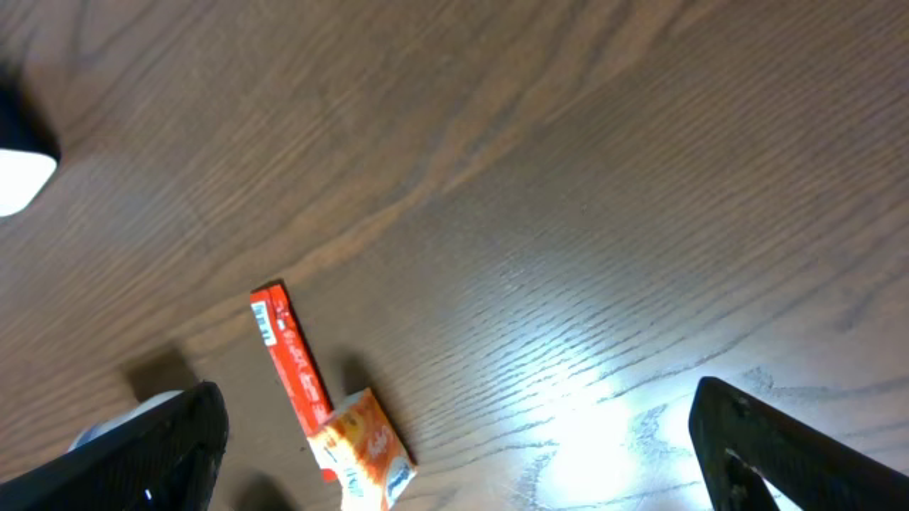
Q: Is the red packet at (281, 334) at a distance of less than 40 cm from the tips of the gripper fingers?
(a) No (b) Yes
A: (b)
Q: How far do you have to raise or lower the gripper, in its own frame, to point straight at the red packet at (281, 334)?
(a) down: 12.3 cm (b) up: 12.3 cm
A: (a)
